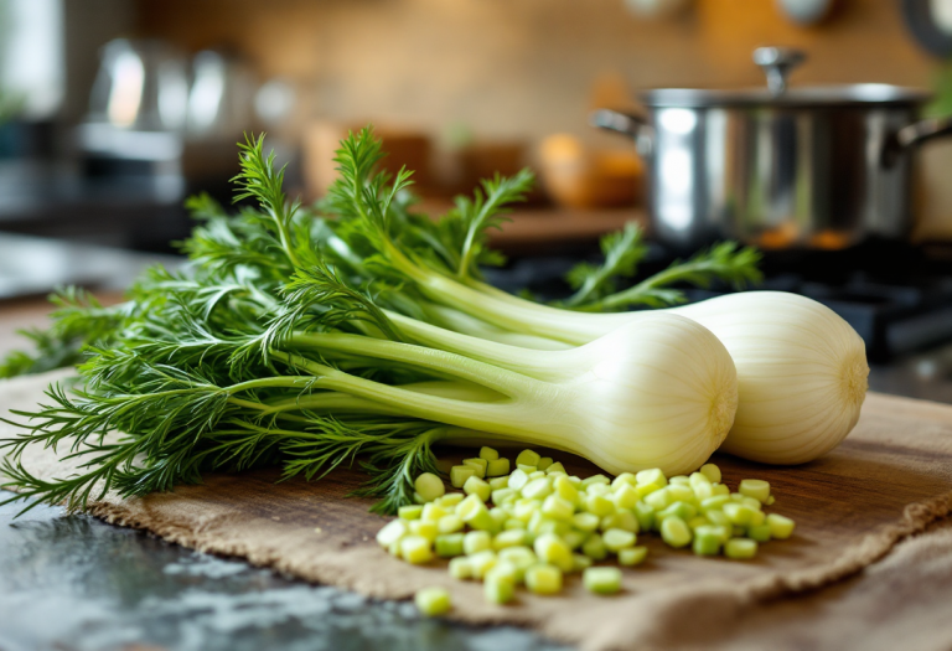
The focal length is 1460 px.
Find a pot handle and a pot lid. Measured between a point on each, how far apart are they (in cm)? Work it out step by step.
Pot handle: at (625, 127), depth ~ 123.2 cm
Pot lid: at (781, 92), depth ~ 108.9 cm
Difference in the image plane ~ 10.2 cm
Depth difference = 123.2 - 108.9 = 14.3 cm
Distance = sqrt(difference in the image plane**2 + depth difference**2) = sqrt(10.2**2 + 14.3**2) = 17.6 cm
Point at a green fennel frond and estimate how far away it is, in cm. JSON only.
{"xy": [689, 274], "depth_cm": 87.4}
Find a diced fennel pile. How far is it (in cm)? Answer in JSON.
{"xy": [574, 522], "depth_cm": 66.9}
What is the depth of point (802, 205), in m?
1.037
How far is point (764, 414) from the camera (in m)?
0.743
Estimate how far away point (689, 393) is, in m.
0.711
